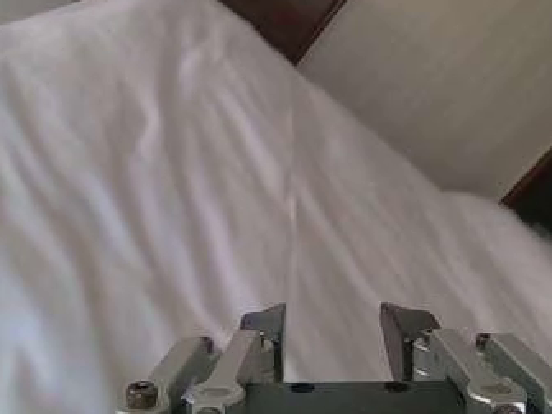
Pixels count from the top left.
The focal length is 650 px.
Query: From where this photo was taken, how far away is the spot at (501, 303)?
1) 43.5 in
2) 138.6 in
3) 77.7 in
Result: 1
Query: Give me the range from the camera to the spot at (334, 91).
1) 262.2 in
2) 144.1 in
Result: 2
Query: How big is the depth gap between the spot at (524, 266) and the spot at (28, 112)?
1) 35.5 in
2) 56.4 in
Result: 1
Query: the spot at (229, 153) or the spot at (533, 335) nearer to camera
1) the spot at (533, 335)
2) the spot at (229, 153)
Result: 2
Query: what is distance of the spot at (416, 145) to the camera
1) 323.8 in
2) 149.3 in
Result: 2
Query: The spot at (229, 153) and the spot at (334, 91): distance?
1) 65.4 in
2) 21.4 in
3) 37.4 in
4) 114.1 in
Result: 4
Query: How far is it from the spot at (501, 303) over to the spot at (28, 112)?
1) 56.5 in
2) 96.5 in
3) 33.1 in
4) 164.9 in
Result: 3
